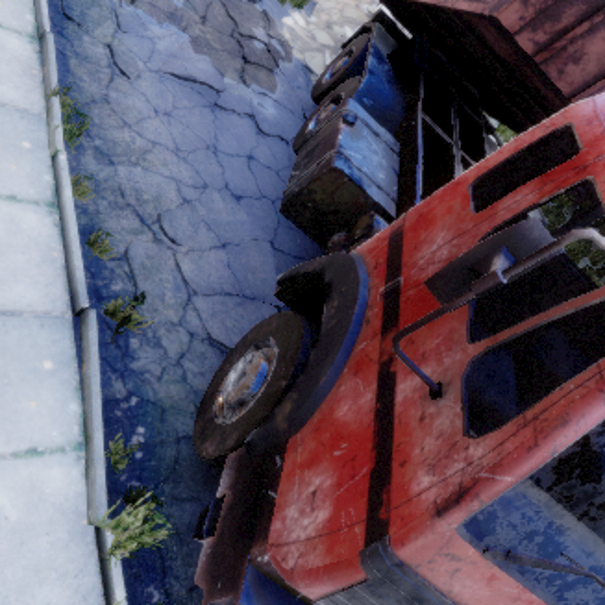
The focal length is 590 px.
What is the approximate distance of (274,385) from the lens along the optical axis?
410cm

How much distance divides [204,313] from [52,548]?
2.31 meters

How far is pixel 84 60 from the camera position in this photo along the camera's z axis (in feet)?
19.1

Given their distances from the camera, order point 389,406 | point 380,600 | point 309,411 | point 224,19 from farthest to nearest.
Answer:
point 224,19
point 309,411
point 389,406
point 380,600

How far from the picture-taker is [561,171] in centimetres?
295

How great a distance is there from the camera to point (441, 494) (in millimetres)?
2368

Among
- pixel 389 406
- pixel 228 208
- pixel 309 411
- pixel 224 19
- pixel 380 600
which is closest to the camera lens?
pixel 380 600

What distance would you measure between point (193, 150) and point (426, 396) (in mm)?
4595

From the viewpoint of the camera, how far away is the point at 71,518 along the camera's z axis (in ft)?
12.8

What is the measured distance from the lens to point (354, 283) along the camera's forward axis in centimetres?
376

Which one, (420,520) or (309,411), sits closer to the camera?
(420,520)

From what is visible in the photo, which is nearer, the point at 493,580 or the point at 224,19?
the point at 493,580

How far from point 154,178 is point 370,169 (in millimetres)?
2160

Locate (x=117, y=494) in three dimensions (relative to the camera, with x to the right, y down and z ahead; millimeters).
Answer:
(-1285, 1295, 4178)

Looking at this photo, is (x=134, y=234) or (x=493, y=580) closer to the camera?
(x=493, y=580)

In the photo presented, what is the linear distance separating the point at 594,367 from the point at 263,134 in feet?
20.0

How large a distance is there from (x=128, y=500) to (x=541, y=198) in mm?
3230

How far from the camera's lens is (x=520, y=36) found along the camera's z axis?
462 centimetres

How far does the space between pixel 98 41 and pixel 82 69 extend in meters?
0.60

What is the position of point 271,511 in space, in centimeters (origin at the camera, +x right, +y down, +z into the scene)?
(-17, 104, 315)

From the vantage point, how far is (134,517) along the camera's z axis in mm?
4076

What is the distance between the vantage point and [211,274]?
5.73 meters

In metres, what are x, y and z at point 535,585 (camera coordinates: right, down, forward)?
(0.90, 1.09, 2.51)
